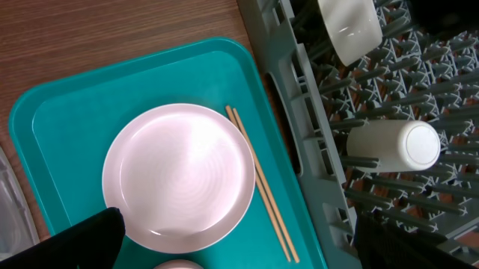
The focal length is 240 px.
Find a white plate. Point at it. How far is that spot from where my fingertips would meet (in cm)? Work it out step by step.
Where the fingertips would meet: at (237, 221), depth: about 9.5 cm
White plate: at (178, 182), depth: about 31.8 cm
Ahead = object depth - fingertip depth = 31.8 - 9.5 = 22.3 cm
Right of the fingertips: about -8.0 cm
Down from the fingertips: about 2.8 cm
Straight-line distance = sqrt(ahead^2 + right^2 + down^2) = sqrt(22.3^2 + (-8.0)^2 + 2.8^2) = 23.9 cm
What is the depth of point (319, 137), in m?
0.283
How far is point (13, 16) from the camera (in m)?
0.288
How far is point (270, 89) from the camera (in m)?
0.352
